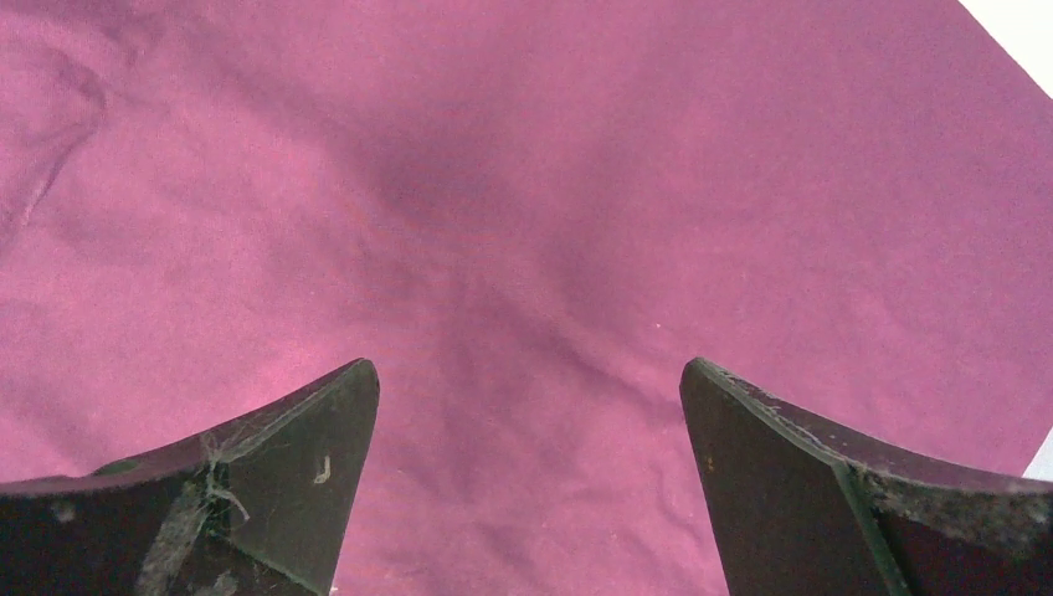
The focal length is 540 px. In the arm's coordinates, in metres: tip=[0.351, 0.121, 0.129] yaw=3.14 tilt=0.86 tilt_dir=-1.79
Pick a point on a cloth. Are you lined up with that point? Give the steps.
Cloth: at (528, 199)
Going straight down, the gripper lands at: (473, 330)
Error right in the picture ≈ 0.028 m
Error up in the picture ≈ 0.066 m
Picture right, in the arm's axes = (cos(yaw), sin(yaw)) = (cos(3.14), sin(3.14)) = (-1.000, 0.002)
Picture up, in the arm's axes = (-sin(yaw), cos(yaw)) = (-0.002, -1.000)
Move = error right · picture right + error up · picture up = 0.028 · (-1.000, 0.002) + 0.066 · (-0.002, -1.000) = (-0.028, -0.066) m
Target = tip + move = (0.351, 0.121) + (-0.028, -0.066) = (0.323, 0.055) m
Length of the move = √((-0.028)² + (-0.066)²) = 0.072 m
Lined up (within 0.02 m)? 0.072 ≥ 0.02, so no
